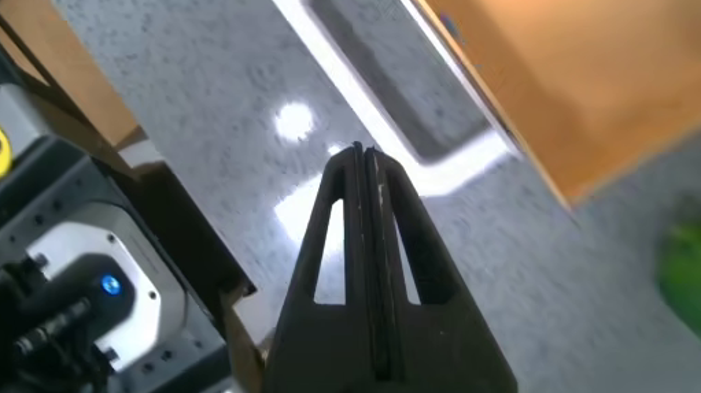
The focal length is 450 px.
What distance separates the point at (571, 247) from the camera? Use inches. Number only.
10.4
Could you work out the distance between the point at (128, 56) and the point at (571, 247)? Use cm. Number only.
30.6
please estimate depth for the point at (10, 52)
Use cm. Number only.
35.4
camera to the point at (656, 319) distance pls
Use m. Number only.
0.265
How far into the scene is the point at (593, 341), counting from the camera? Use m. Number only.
0.275
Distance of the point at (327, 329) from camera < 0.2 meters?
Yes.
